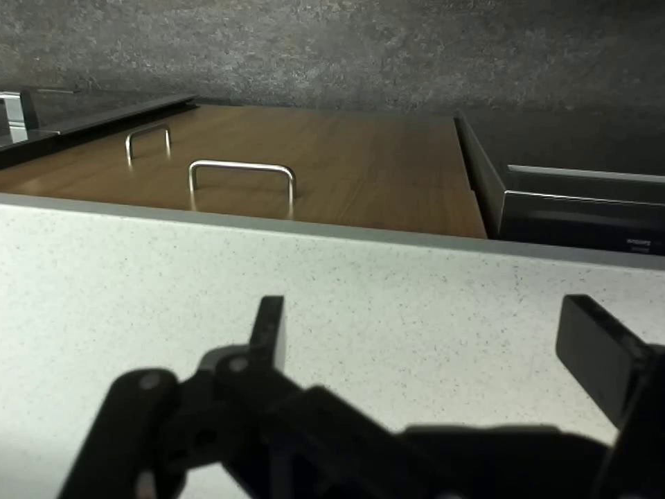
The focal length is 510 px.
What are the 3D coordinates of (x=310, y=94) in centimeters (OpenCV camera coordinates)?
(-5.4, -38.1, 125.0)

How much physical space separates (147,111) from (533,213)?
2.403 ft

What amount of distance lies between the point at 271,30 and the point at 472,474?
1.27 meters

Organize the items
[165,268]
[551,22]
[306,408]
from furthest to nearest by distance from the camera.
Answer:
[551,22] > [165,268] > [306,408]

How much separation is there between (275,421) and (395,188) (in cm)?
49.4

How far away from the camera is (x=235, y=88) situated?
127.9 centimetres

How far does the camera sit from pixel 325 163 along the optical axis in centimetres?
66.4

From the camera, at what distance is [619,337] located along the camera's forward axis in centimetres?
13.0

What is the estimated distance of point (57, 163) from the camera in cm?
62.7

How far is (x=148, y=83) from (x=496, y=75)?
867 millimetres

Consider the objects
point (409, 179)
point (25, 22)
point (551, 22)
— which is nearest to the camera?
point (409, 179)

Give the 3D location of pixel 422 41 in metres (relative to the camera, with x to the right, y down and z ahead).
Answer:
(0.203, -0.471, 1.160)

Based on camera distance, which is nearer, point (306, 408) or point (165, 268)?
point (306, 408)

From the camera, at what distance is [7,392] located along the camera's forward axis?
1.674 ft

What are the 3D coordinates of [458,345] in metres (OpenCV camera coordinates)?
(0.099, 0.076, 0.402)

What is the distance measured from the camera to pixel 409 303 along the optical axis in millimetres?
396

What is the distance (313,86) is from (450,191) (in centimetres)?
77.5

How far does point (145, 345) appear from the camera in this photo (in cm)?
45.4

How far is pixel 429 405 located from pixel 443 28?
37.87 inches

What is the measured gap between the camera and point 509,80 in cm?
115.7

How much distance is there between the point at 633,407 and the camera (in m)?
0.09

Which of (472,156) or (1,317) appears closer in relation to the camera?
(1,317)

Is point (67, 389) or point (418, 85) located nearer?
point (67, 389)
